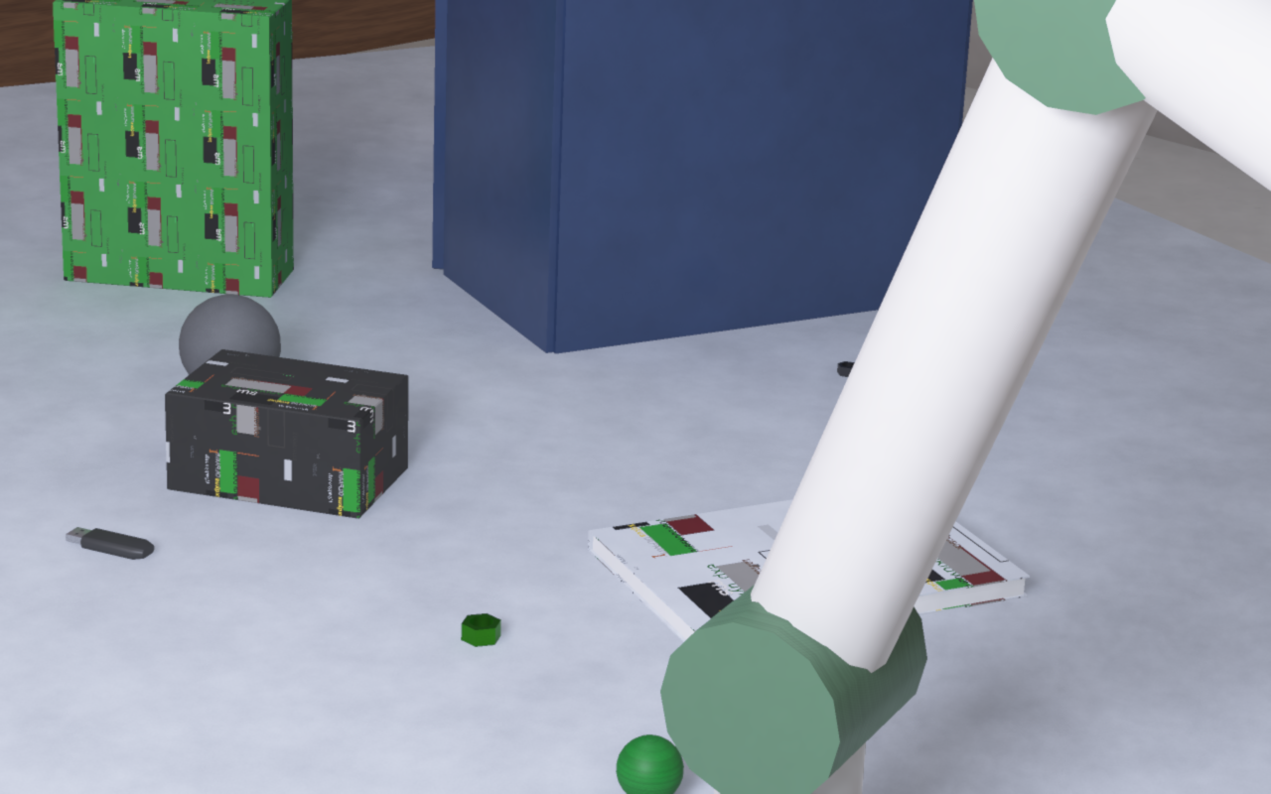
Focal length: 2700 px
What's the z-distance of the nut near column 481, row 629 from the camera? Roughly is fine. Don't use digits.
One hundred forty-five centimetres.
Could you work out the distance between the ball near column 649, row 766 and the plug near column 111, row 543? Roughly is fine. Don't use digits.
Forty-one centimetres.
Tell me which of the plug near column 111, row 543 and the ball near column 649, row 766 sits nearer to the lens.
The ball.
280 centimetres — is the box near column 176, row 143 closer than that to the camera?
Yes.
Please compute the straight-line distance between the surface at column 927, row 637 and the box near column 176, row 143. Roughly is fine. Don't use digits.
Seventy-four centimetres.
